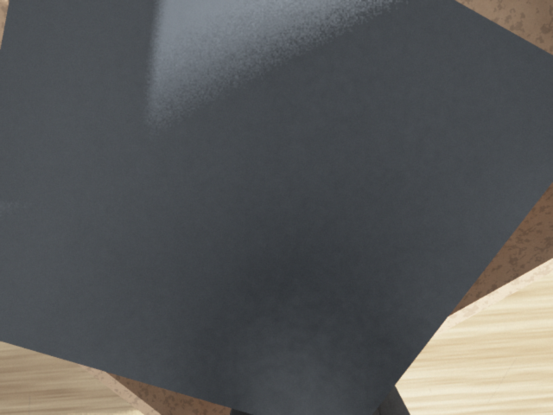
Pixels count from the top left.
Now determine: the cube at (x=259, y=188) or the surface at (x=521, y=226), which is farther from the camera? the surface at (x=521, y=226)
Which one's further back, the surface at (x=22, y=252) or the surface at (x=542, y=19)? the surface at (x=542, y=19)
What is the distance between the camera and the surface at (x=461, y=338)? 0.147 metres
Which sits further from the lens, the surface at (x=526, y=18) or the surface at (x=473, y=386)? the surface at (x=473, y=386)
Could you work out the distance between the cube at (x=259, y=188) and the surface at (x=526, y=18)? 0.089 metres
Looking at this photo, what's the depth of the surface at (x=443, y=346)? 0.148 metres
